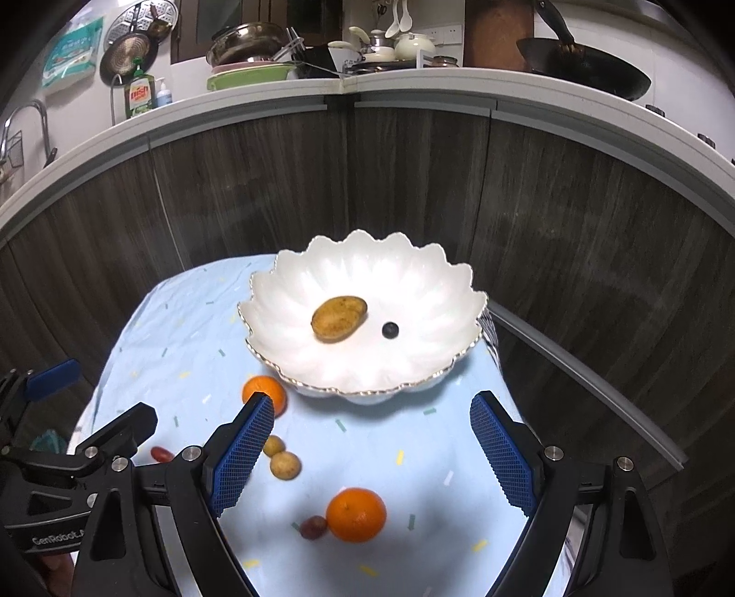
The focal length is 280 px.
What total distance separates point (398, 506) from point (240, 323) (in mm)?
307

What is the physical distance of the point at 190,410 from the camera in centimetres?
26.4

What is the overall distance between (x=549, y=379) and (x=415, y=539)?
0.387 meters

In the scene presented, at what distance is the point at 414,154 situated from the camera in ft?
1.523

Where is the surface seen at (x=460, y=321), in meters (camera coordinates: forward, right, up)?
(0.322, 0.106, -0.007)

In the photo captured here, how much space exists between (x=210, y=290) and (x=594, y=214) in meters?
0.592

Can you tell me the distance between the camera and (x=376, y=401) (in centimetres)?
23.2

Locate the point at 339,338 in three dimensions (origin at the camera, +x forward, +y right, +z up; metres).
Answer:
(0.343, -0.038, -0.027)

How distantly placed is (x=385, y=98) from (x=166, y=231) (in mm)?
515

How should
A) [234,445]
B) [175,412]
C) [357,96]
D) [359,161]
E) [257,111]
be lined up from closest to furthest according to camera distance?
[234,445], [175,412], [257,111], [357,96], [359,161]

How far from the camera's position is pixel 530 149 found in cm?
29.4

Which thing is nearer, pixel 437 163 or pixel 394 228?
pixel 437 163

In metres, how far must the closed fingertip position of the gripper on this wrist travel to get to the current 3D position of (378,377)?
0.171

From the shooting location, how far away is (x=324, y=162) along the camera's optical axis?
0.602 meters

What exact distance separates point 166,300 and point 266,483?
1.233 ft

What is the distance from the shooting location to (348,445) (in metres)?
0.248

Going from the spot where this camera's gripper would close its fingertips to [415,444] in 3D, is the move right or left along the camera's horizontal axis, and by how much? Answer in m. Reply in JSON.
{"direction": "right", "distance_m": 0.040}

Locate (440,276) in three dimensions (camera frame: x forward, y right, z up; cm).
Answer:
(37.7, 9.5, 5.4)

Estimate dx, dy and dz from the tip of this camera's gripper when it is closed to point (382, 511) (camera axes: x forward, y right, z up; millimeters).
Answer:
(45, 7, -109)

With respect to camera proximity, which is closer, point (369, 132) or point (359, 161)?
point (369, 132)

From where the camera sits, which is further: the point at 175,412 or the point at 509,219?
the point at 509,219

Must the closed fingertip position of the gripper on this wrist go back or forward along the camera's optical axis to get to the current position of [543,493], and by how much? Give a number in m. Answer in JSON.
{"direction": "back", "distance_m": 0.075}

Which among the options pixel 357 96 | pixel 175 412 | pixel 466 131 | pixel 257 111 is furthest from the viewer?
pixel 357 96

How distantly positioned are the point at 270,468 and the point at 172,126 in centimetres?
57.8

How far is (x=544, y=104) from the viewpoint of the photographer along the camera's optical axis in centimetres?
22.8

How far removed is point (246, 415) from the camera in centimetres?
9.1

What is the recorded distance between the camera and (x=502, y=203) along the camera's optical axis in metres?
0.376
